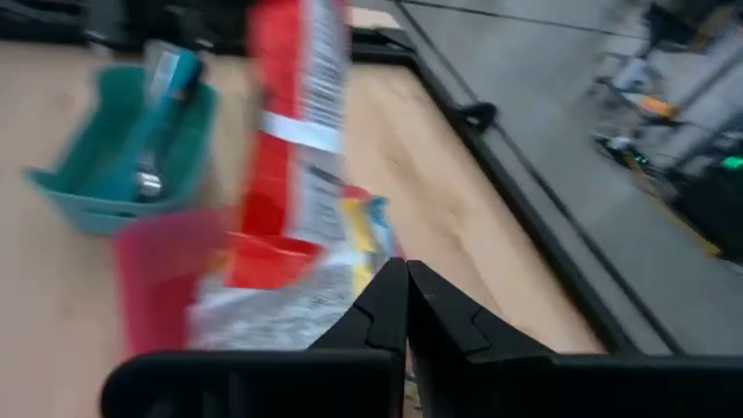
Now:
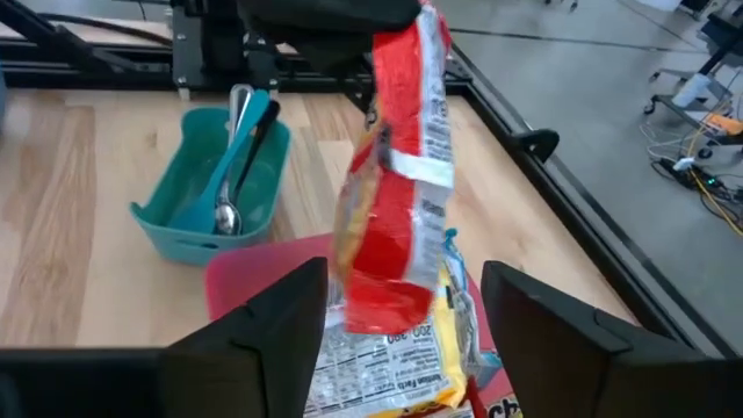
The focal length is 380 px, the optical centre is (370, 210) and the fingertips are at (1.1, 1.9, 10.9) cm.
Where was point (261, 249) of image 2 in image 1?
[183, 216]
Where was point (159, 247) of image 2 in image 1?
[66, 218]
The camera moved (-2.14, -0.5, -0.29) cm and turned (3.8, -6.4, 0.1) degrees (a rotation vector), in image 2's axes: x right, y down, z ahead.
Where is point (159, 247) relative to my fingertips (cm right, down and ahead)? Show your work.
Match in image 1: (66, 218)
Lens distortion: small
Without the rotation = (66, 218) rotated by (-3.8, 6.4, -0.1) degrees = (129, 242)
Disparity in x = 129 - 159 = -30 px
Pixels from centre = 129 - 370 = -241 px
Depth = (focal length * move right - pixels from centre * move ahead) / disparity = (380 * (-2.14) - (-241) * (-0.29)) / (-30) = (-813.2 - 69.89) / (-30) = -883.09 / (-30) = 29.4 cm
Right of the camera ~ -16.5 cm
Down from the camera ~ 2.9 cm
Offset = (right, down, depth) - fingertips = (-16.5, 2.9, 29.4) - (1.1, 1.9, 10.9) = (-17.6, 1.0, 18.5) cm
Between the fingers? no
